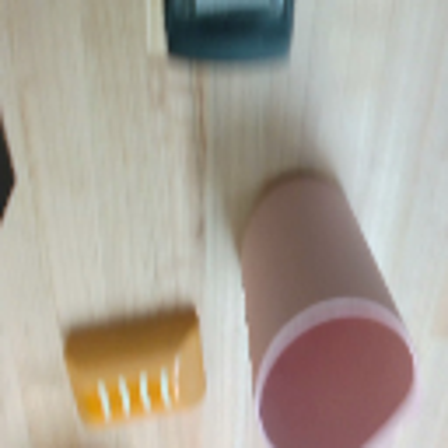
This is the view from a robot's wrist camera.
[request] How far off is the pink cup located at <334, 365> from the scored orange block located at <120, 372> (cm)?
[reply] About 14.1 centimeters.
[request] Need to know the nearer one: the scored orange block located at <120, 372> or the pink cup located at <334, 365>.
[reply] It's the pink cup.
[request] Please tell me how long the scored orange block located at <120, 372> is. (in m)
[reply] It comes to about 0.090 meters.
